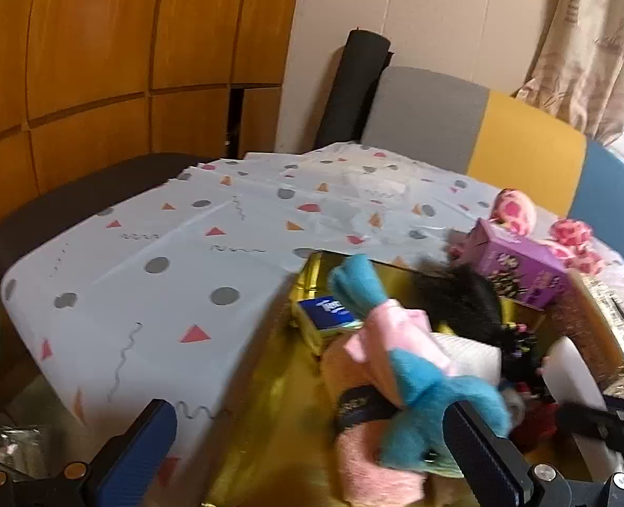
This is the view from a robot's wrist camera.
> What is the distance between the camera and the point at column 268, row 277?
36.2 centimetres
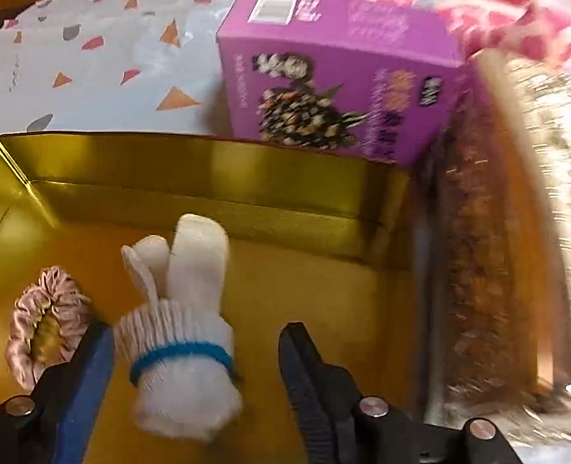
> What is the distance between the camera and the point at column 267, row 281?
21.1 centimetres
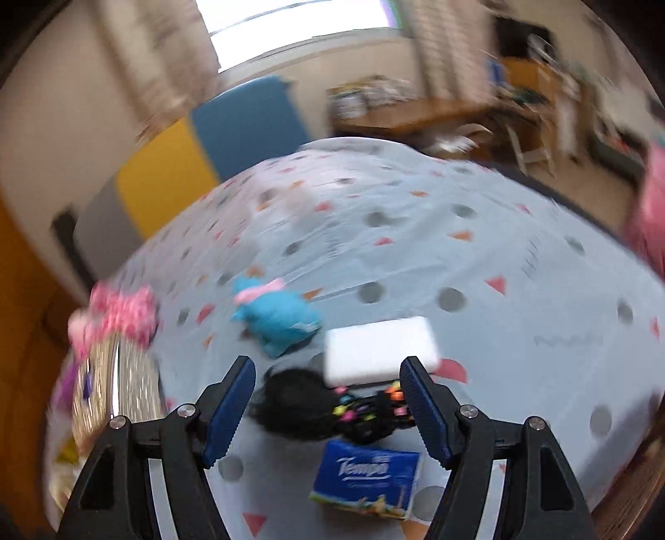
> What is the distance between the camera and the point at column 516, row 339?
19.0 centimetres
